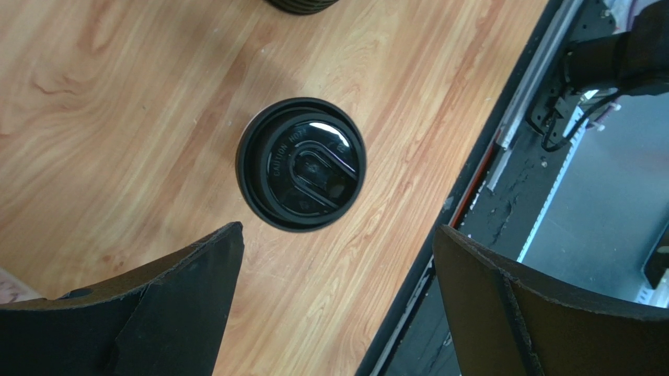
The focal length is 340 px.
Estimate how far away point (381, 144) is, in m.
0.355
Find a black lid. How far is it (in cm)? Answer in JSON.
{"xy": [300, 152], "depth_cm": 20.7}
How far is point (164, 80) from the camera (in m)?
0.266
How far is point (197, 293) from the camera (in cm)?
10.1
